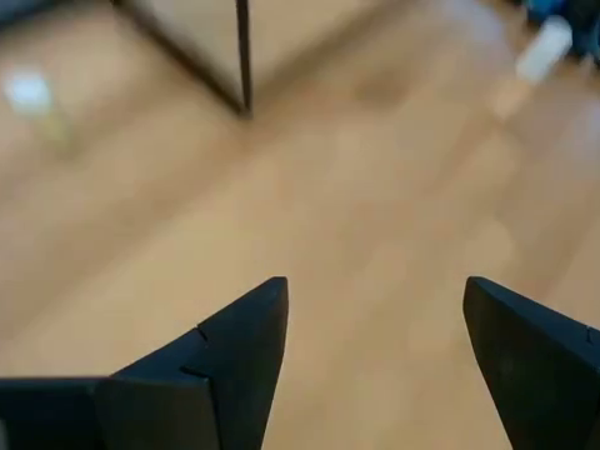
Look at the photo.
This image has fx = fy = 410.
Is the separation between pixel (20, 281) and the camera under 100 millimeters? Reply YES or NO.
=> NO
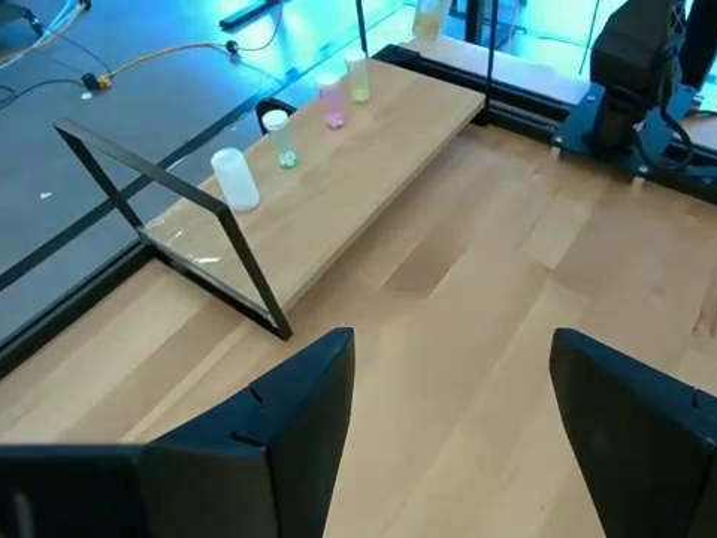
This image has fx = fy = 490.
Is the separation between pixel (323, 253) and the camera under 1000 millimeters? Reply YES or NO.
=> YES
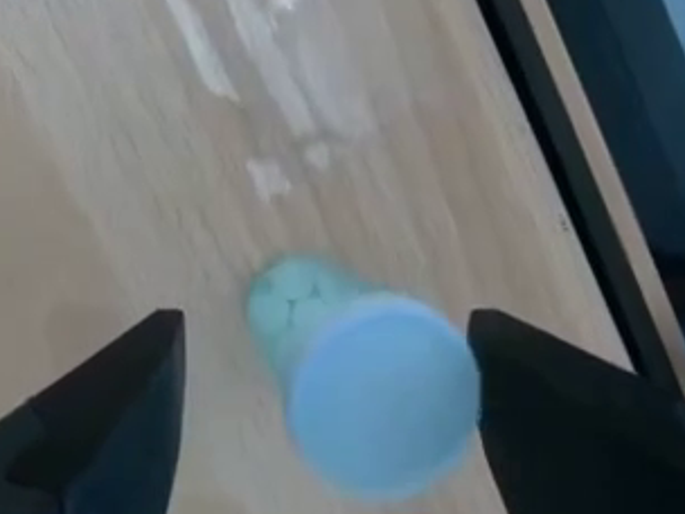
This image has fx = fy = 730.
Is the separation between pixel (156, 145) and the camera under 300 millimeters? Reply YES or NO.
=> YES
